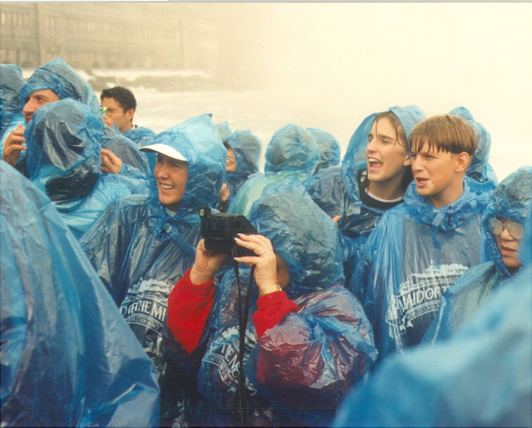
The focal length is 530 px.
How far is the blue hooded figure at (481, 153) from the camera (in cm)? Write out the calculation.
Edge pixels: (463, 106), (484, 182)
Real size ~ 32.4 cm
Size in the image = sqrt((484 - 463)**2 + (182 - 106)**2) = 79 px
Distance from the camera = focal length * real size / size in the image = 530 * 32.4 / 79 = 217.4 cm
